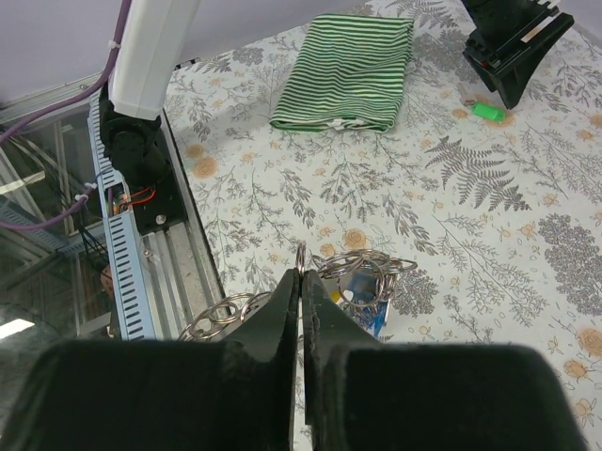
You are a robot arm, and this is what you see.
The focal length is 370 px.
Estimate the distance from the camera to pixel (397, 83). (Unit: centimetres)

58.3cm

How much is the distance from pixel (179, 417) to pixel (464, 220)? (Unit: centimetres)

49.6cm

Which one's further back, pixel (464, 220) or pixel (179, 417)?

pixel (464, 220)

Compute the depth of pixel (213, 209) in camera coordinates. (Unit: centimetres)

52.2cm

If I'm looking through this camera, how far away is pixel (391, 111)? (Unit: centimetres)

53.8cm

